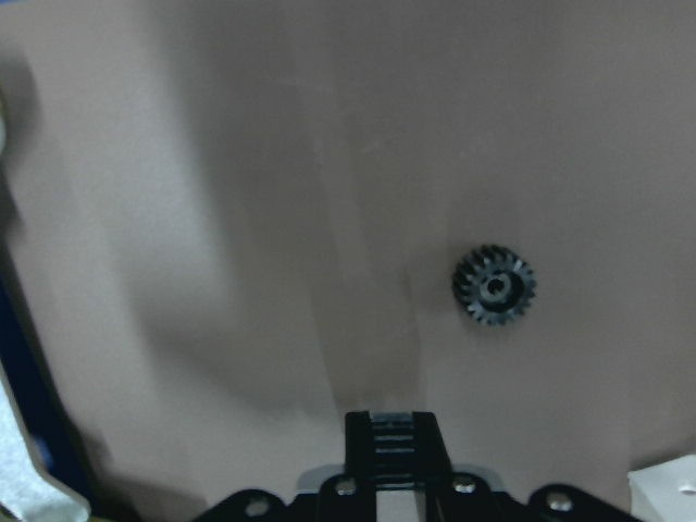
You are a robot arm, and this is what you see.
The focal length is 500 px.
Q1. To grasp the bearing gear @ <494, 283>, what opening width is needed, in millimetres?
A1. around 23 millimetres

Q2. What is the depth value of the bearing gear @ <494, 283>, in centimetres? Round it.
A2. around 15 centimetres

